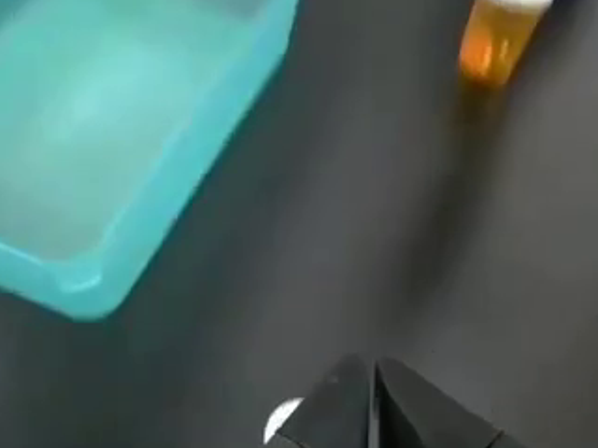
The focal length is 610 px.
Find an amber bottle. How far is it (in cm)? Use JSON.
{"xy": [509, 10], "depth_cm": 35.9}
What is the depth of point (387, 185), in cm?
35.2
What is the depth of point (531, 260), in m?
0.337
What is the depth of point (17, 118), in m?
0.348
